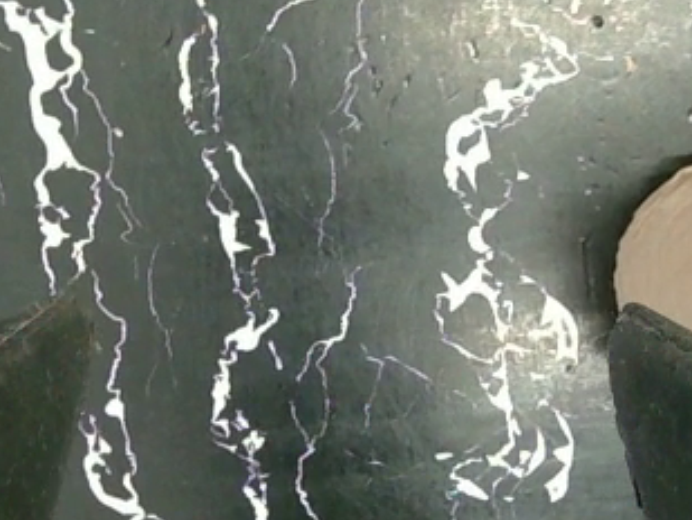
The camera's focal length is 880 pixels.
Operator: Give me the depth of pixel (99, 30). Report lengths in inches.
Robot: 12.4
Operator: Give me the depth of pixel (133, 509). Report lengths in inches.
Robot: 13.3
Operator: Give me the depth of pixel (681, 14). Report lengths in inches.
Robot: 12.2
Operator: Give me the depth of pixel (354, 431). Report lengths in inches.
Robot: 13.1
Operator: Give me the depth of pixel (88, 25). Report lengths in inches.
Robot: 12.3
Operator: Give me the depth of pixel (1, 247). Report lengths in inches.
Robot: 12.8
